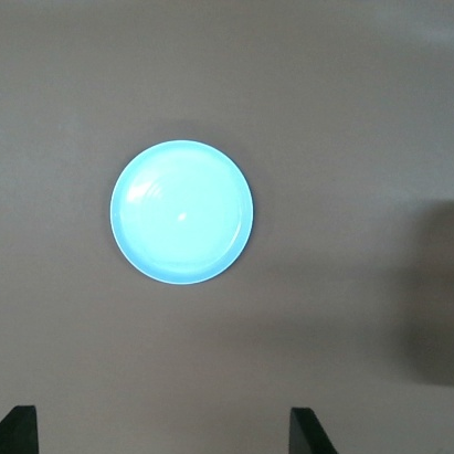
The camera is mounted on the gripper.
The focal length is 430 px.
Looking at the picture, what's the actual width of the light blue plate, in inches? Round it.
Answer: 7 inches
